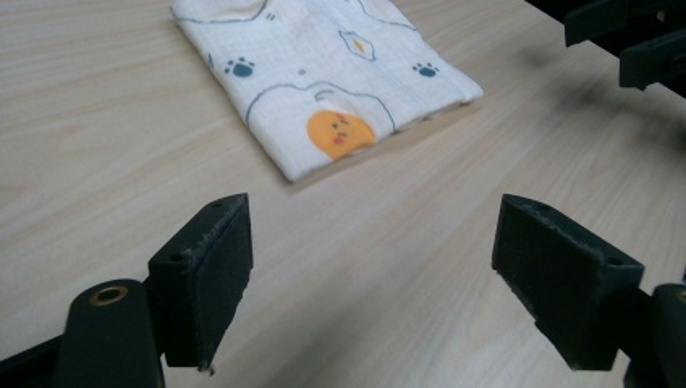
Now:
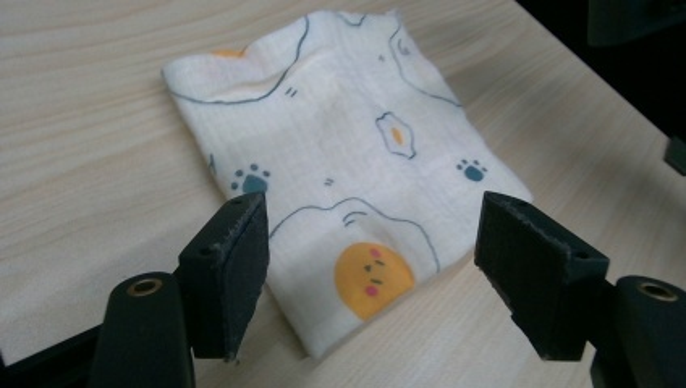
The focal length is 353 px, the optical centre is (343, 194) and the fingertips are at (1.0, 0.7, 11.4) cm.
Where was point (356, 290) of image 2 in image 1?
[326, 139]
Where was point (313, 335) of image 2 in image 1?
[289, 160]
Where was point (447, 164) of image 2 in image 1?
[403, 65]
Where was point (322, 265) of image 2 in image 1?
[297, 121]
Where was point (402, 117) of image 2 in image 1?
[364, 36]
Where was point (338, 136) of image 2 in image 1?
[309, 42]
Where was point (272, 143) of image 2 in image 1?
[256, 46]
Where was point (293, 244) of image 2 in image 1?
[273, 105]
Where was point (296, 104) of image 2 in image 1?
[275, 24]
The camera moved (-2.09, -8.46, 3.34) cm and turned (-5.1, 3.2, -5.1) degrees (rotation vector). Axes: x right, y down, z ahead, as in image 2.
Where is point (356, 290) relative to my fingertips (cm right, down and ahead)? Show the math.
Match in image 1: (326, 139)
Lens distortion: small
Corrected for the turn = (326, 139) rotated by (5.1, -3.2, 5.1) degrees = (312, 104)
Disparity in y = 104 - 290 = -186 px
Pixels from centre = 104 - 194 = -90 px
Depth = (focal length × move down - pixels from centre × move ahead) / disparity = (353 × (-8.46) - (-90) × 3.34) / (-186) = (-2986.38 - (-300.6)) / (-186) = -2685.78 / (-186) = 14.4 cm
Right of the camera = (x - centre x) × depth / focal length = (356 - 343) × 14.4 / 353 = 0.5 cm
Down from the camera = (y - centre y) × depth / focal length = (290 - 194) × 14.4 / 353 = 3.9 cm
Offset = (right, down, depth) - fingertips = (0.5, 3.9, 14.4) - (1.0, 0.7, 11.4) = (-0.5, 3.2, 3.0) cm
Would closing now pinch that exact spot? no
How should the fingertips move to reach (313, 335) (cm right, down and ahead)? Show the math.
Match in image 1: (289, 160)
Lens distortion: small
Corrected for the turn = (289, 160) rotated by (5.1, -3.2, 5.1) degrees = (273, 122)
Disparity in y = 122 - 335 = -213 px
Pixels from centre = 122 - 194 = -72 px
Depth = (focal length × move down - pixels from centre × move ahead) / disparity = (353 × (-8.46) - (-72) × 3.34) / (-213) = (-2986.38 - (-240.48)) / (-213) = -2745.9 / (-213) = 12.9 cm
Right of the camera = (x - centre x) × depth / focal length = (313 - 343) × 12.9 / 353 = -1.1 cm
Down from the camera = (y - centre y) × depth / focal length = (335 - 194) × 12.9 / 353 = 5.2 cm
Offset = (right, down, depth) - fingertips = (-1.1, 5.2, 12.9) - (1.0, 0.7, 11.4) = (-2.1, 4.5, 1.5) cm
Would closing now pinch that exact spot? no
